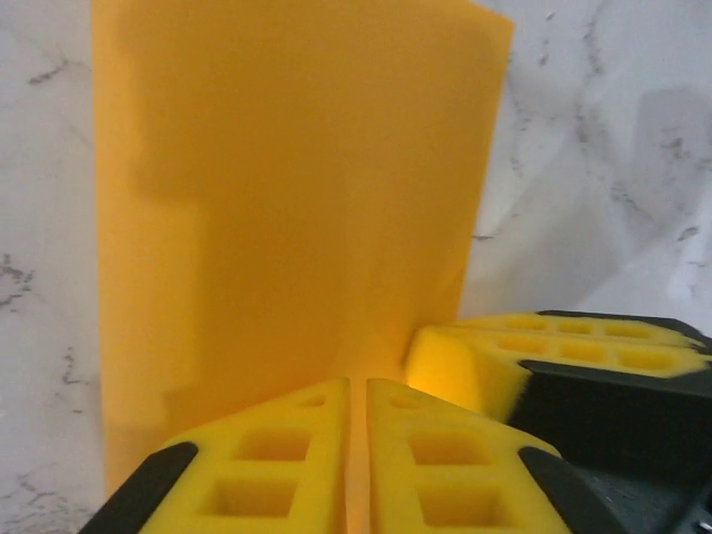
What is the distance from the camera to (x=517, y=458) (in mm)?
60

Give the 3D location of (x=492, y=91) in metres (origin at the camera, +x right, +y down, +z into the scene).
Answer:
(0.034, -0.043, 0.108)

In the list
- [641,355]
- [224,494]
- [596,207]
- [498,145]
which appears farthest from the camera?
[596,207]

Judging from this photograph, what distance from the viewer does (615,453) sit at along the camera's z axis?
79 millimetres

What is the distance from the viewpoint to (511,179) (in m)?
0.121

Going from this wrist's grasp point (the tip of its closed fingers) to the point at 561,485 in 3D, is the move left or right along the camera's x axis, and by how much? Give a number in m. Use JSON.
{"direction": "right", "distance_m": 0.025}

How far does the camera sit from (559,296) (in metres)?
0.148

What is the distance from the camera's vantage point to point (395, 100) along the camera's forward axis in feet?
0.308

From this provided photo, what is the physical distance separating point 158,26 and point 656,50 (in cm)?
14.4

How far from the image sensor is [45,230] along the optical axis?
0.239 feet

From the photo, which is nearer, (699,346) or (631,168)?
(699,346)

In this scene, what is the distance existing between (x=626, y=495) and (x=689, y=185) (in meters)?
0.140

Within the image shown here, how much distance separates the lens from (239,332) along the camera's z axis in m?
0.092

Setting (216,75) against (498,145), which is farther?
(498,145)

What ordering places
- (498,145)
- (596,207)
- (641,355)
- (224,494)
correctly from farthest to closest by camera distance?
(596,207)
(498,145)
(641,355)
(224,494)

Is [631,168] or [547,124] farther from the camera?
[631,168]

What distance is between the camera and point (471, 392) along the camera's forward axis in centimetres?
9.6

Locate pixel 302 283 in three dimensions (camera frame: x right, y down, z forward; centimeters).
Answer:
(-1.2, 0.4, 9.6)

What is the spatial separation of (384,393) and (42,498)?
7.1 cm

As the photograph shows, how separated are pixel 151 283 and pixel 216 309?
1.3 centimetres

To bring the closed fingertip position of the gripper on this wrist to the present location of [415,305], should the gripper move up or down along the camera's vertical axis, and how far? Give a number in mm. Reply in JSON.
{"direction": "up", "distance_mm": 19}

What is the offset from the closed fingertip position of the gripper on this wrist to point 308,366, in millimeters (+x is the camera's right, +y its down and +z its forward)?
(-12, -6, 9)

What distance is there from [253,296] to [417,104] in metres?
0.056

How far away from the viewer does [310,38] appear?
0.081m

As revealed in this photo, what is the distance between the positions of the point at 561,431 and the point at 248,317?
0.066 metres

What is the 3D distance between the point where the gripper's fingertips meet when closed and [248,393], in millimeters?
25

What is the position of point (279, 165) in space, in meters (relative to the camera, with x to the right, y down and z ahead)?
(-0.015, -0.020, 0.086)
